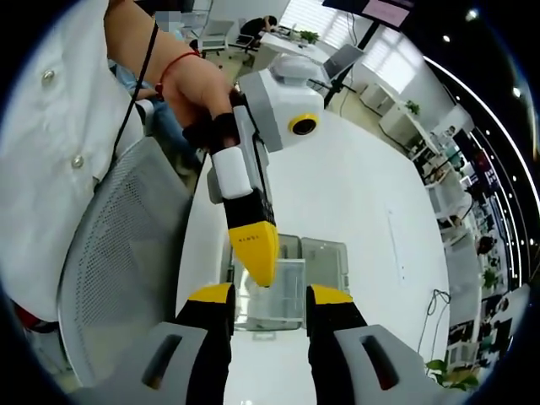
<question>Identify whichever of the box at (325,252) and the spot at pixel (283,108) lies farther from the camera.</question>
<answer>box at (325,252)</answer>
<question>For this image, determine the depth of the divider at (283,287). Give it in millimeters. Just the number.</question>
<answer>298</answer>
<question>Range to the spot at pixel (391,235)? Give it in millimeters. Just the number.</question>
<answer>471</answer>
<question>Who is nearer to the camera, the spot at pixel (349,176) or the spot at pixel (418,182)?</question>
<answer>spot at pixel (349,176)</answer>
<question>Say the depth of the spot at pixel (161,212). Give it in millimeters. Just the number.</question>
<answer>255</answer>
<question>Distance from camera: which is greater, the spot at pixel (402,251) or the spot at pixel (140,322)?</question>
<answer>spot at pixel (402,251)</answer>
